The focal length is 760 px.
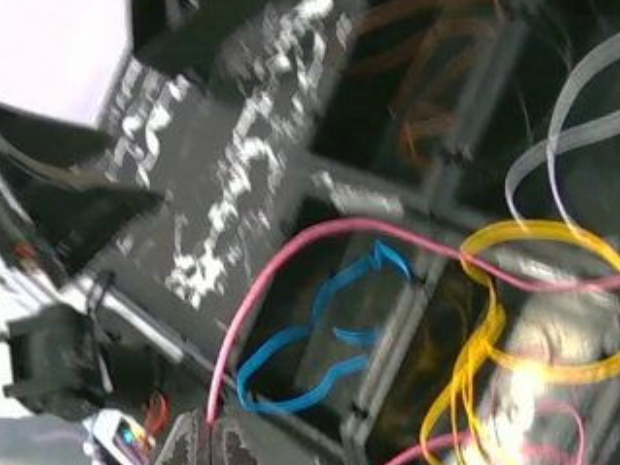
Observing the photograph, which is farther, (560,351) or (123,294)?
(123,294)

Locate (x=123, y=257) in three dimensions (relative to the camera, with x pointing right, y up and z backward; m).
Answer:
(-0.191, -0.025, -0.765)

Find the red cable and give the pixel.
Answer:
[257,288]

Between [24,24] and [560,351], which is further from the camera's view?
[24,24]

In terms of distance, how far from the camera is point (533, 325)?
0.500 metres

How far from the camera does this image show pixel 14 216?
1.297 feet

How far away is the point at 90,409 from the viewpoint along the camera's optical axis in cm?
60.7

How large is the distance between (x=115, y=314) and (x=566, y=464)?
1.585ft

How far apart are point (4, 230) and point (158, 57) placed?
0.341 metres

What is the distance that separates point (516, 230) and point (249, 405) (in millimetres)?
234

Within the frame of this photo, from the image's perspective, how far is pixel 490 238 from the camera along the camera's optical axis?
443 millimetres

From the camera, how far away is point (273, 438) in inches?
23.40

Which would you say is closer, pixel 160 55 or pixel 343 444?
pixel 343 444

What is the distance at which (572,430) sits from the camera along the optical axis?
1.301ft

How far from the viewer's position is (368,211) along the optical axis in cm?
50.1

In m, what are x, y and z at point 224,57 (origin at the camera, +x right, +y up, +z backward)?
(-0.082, 0.163, -0.737)

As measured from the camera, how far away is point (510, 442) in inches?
19.21

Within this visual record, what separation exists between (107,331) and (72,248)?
13.22 inches
